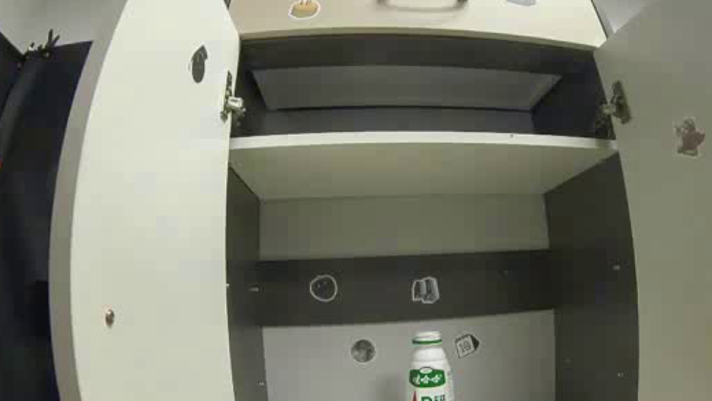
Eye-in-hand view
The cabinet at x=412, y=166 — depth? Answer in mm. 584 millimeters
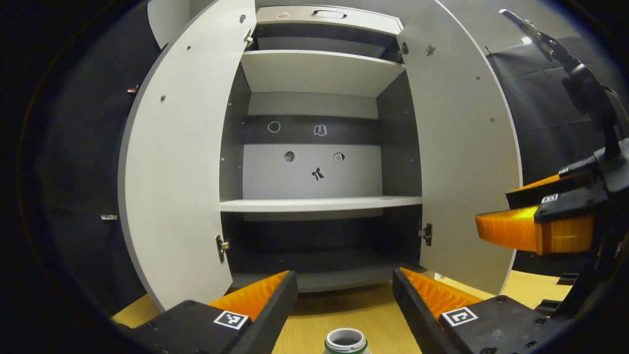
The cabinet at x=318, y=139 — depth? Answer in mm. 681 millimeters
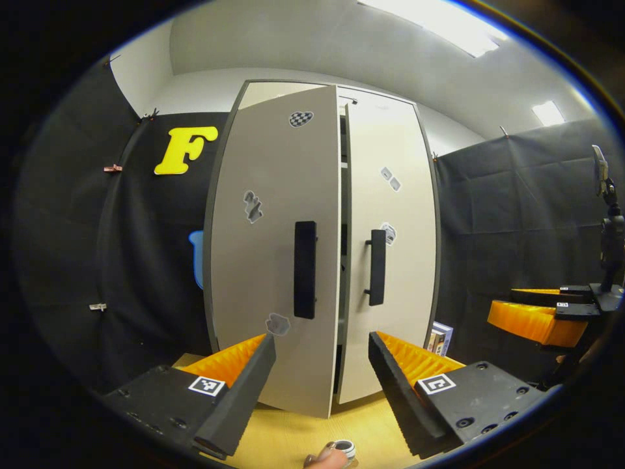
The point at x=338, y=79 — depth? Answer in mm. 1601 millimeters
